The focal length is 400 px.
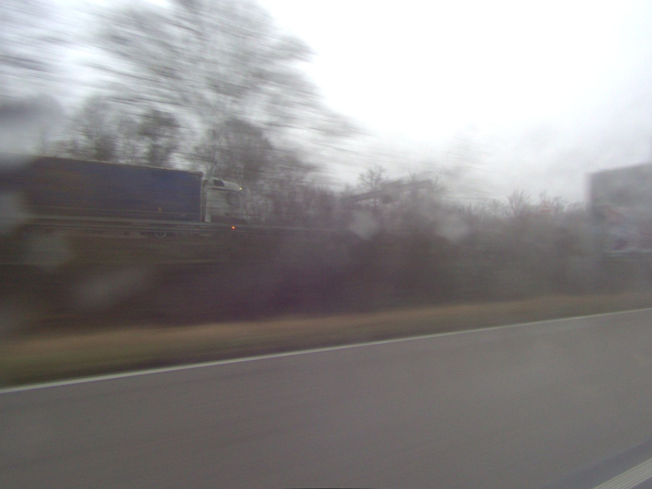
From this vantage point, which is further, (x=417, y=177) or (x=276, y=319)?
(x=417, y=177)

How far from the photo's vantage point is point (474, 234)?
15.6 m

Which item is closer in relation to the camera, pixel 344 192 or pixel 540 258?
pixel 344 192

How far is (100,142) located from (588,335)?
1168 centimetres

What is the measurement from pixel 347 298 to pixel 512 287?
667 cm

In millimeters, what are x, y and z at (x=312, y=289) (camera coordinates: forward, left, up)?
(11764, 383, -1284)

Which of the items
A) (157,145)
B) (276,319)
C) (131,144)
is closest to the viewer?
(276,319)

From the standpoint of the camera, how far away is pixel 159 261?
384 inches

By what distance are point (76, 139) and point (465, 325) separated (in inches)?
429

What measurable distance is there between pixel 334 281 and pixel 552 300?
21.7 feet

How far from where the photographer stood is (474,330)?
749cm

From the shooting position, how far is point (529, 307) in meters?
9.90

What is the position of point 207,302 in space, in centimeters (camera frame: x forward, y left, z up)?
(962, 283, -134)

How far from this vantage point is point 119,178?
10640mm

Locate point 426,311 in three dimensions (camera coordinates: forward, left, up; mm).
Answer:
(9796, -2455, -1585)

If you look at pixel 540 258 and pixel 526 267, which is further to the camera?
pixel 540 258

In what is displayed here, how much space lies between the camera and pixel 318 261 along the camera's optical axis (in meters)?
11.8

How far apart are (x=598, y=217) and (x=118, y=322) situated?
18.3 m

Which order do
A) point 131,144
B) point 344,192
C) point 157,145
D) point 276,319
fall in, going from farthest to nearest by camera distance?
point 157,145 > point 344,192 > point 131,144 > point 276,319

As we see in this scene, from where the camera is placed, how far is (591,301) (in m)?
10.9

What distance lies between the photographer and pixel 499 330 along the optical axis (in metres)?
7.18

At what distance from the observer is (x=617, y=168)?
1709 cm

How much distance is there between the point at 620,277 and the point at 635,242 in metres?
5.49
